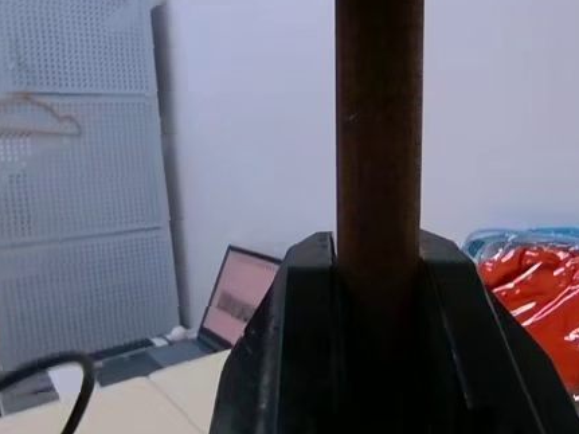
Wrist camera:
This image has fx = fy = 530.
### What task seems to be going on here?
The gripper seems to be holding or moving a brown cylindrical object.

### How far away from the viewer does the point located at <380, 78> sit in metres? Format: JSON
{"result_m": 0.073}

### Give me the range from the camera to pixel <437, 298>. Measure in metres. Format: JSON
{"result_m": 0.070}

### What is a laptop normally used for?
It is used for computing tasks such as typing, browsing and running programs.

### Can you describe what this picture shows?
A black gripper appears to hold a brown cylindrical object upright in front of a white wall, with an open laptop, a perforated white panel and a red item in clear plastic nearby.

